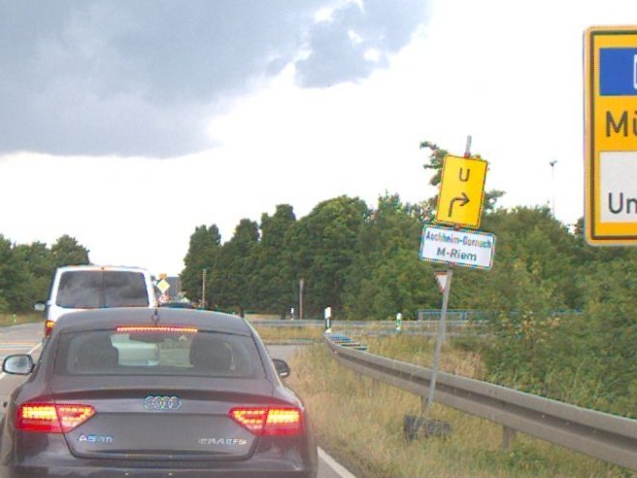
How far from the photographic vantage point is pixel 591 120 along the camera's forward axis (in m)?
11.6

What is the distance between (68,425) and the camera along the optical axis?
800cm

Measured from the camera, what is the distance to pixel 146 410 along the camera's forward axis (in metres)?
7.92

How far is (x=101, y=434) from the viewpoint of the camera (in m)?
7.93

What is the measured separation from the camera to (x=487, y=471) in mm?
11768

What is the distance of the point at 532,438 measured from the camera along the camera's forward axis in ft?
46.6

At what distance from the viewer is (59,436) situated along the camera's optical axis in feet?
26.2

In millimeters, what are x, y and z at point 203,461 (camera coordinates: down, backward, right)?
(1076, -7925, -580)

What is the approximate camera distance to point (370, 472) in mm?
13435

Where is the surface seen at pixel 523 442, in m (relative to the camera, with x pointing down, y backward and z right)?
(1.57, -12.98, 1.64)

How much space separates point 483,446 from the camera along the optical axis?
44.9 feet

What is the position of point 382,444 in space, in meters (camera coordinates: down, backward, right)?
(1.75, -14.17, 0.56)
